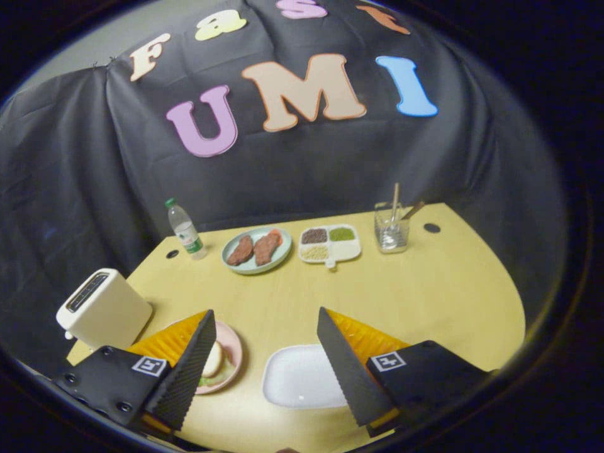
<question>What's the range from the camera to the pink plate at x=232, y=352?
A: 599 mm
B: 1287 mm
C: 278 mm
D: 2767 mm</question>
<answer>C: 278 mm</answer>
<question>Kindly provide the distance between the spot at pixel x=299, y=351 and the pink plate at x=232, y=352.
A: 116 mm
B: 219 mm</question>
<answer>A: 116 mm</answer>
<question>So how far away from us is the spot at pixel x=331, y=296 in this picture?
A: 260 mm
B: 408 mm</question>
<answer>B: 408 mm</answer>
